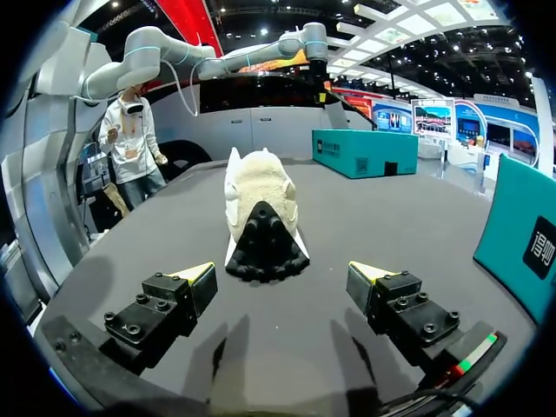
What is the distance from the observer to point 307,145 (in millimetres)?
2748

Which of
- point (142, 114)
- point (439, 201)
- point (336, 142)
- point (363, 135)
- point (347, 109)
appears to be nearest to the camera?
point (439, 201)

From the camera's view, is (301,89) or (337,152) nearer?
(337,152)

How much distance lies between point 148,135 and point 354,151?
1486 mm

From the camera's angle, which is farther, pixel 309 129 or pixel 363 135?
pixel 309 129

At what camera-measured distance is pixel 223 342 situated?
0.11 m

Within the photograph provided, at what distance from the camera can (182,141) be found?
233.9 centimetres

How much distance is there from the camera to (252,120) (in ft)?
8.05

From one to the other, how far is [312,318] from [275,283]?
0.06 metres

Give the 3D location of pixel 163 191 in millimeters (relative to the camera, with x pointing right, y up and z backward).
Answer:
(-386, 27, -514)

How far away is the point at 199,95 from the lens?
7.264ft

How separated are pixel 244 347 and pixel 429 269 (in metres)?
0.21

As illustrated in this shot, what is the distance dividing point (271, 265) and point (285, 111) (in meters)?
2.70

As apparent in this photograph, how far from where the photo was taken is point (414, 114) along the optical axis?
4.73 meters

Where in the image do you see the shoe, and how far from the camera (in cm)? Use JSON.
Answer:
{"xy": [261, 218], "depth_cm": 14.9}

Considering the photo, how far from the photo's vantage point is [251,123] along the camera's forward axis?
2468 millimetres

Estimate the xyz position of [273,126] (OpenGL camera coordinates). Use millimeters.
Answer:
(-128, 1073, -2540)

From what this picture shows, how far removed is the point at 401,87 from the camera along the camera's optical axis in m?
4.95
